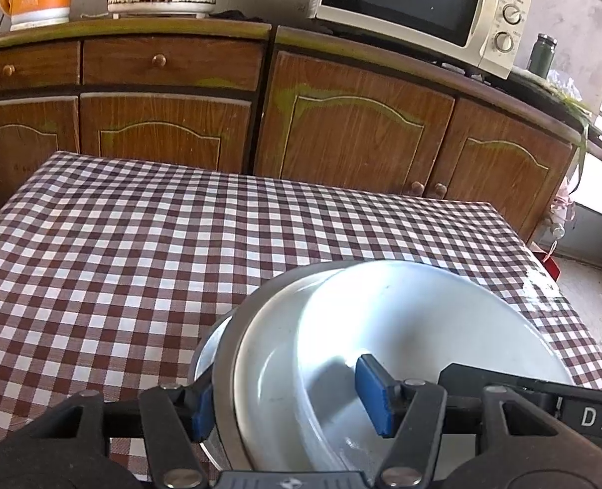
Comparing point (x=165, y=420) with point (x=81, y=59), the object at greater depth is point (x=81, y=59).
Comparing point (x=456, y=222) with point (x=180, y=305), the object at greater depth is point (x=456, y=222).
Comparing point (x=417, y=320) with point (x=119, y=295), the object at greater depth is point (x=119, y=295).
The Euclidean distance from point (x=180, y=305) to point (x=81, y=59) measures 59.2 centimetres.
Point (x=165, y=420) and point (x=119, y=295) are 30.3 centimetres apart.
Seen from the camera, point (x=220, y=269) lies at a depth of 40.2 centimetres.
